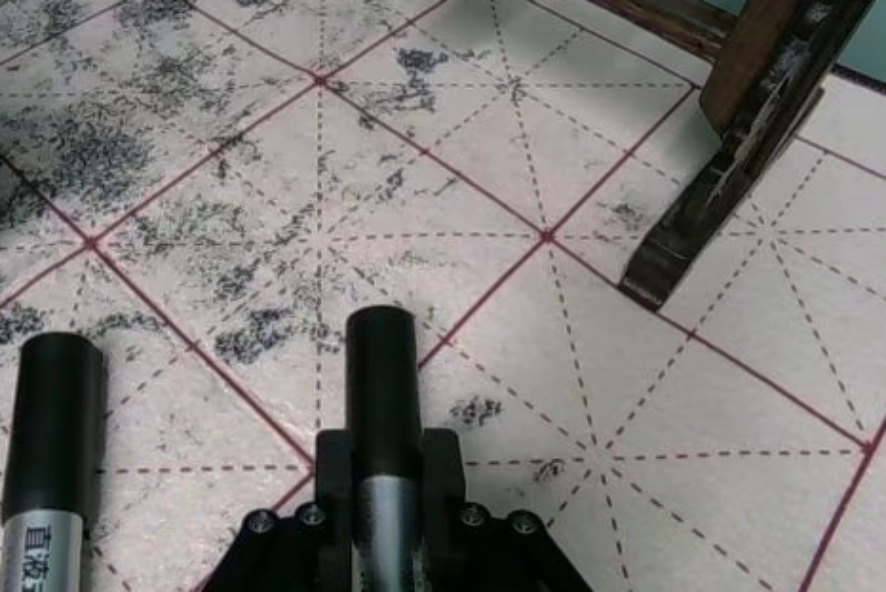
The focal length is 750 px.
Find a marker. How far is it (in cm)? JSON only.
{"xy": [57, 404], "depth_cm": 18.1}
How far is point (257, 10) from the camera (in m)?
0.31
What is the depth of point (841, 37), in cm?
17.7
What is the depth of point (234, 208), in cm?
24.0
